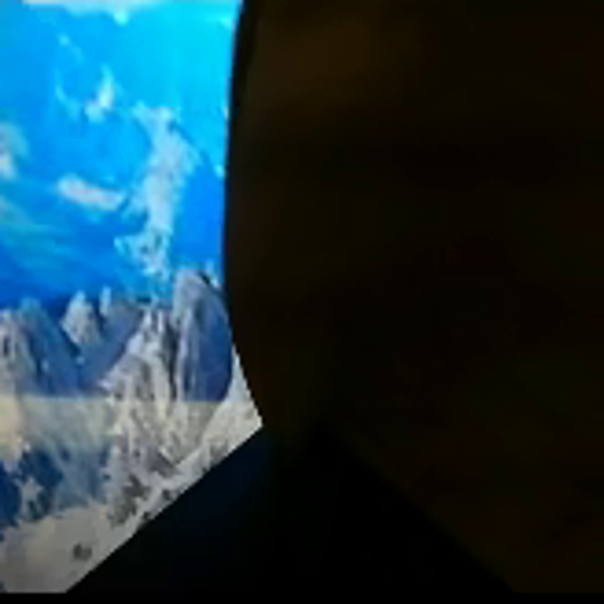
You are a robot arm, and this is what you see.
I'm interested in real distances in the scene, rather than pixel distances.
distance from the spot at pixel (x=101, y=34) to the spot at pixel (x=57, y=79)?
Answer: In the real scene, the spot at pixel (x=101, y=34) and the spot at pixel (x=57, y=79) are separated by 18mm, point to point.
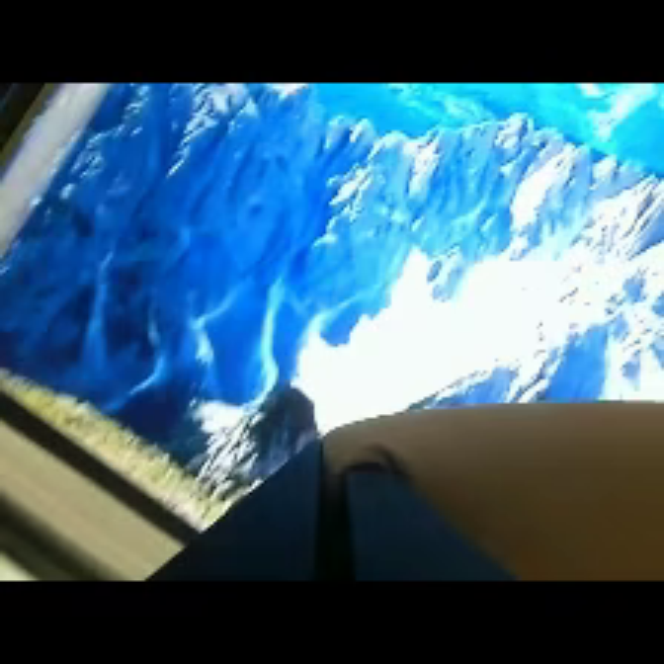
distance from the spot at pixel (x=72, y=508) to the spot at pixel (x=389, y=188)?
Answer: In the real scene, the spot at pixel (x=72, y=508) and the spot at pixel (x=389, y=188) are separated by 257mm, point to point.
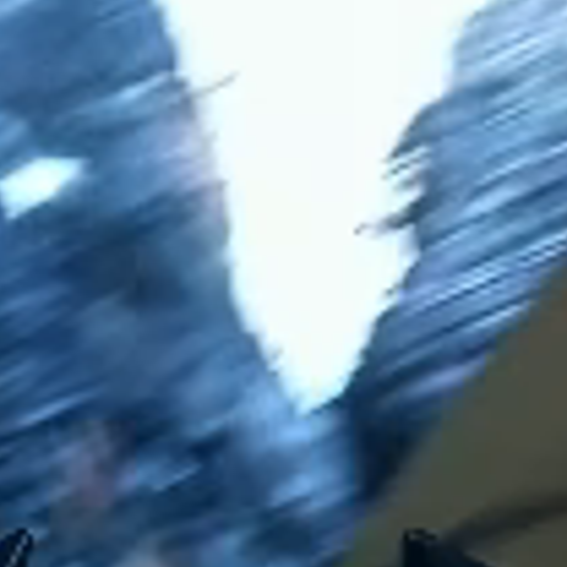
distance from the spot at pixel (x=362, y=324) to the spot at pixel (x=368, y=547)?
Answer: In the real scene, the spot at pixel (x=362, y=324) and the spot at pixel (x=368, y=547) are separated by 50mm, point to point.
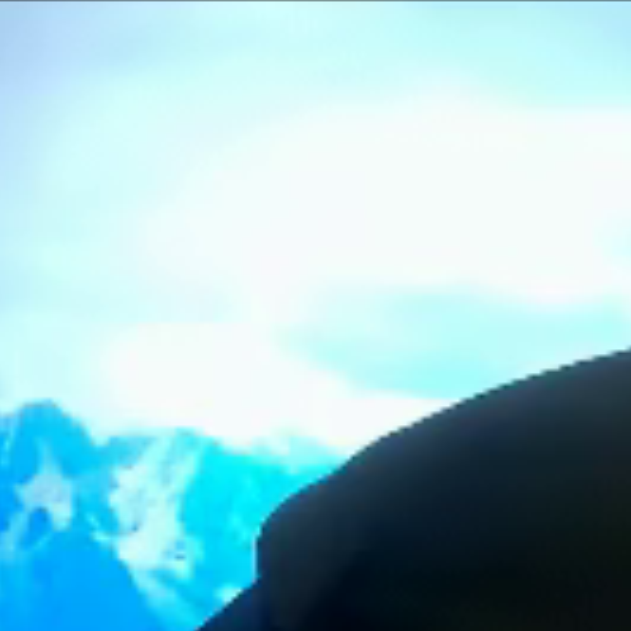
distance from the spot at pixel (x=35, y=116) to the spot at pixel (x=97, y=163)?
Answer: In the real scene, the spot at pixel (x=35, y=116) and the spot at pixel (x=97, y=163) are separated by 37mm, point to point.
